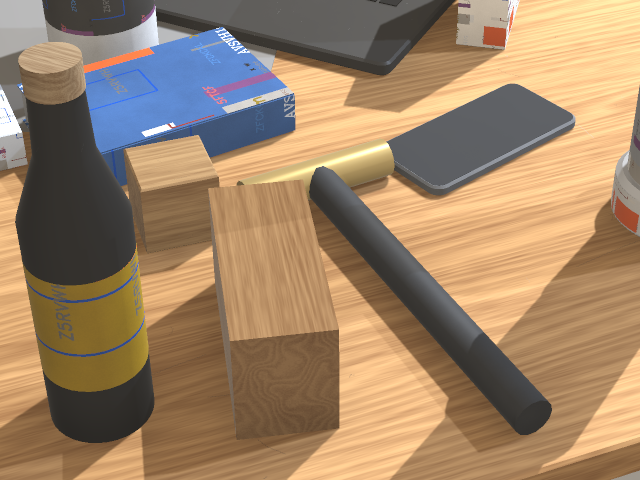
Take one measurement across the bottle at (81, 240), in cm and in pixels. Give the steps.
True size ≈ 5.9 cm
Opposite edges: (20, 251), (134, 232)
Size in pixels = √((134 - 20)² + (251 - 232)²) = 116 px
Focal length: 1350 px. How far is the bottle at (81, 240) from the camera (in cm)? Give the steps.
Distance = focal length · true size / size in pixels = 1350 · 5.9 / 116 = 68.7 cm
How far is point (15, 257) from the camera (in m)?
0.896
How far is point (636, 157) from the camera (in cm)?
88.0
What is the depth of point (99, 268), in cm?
68.9
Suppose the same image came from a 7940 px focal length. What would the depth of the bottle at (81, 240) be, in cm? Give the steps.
Distance = focal length · true size / size in pixels = 7940 · 5.9 / 116 = 403.8 cm
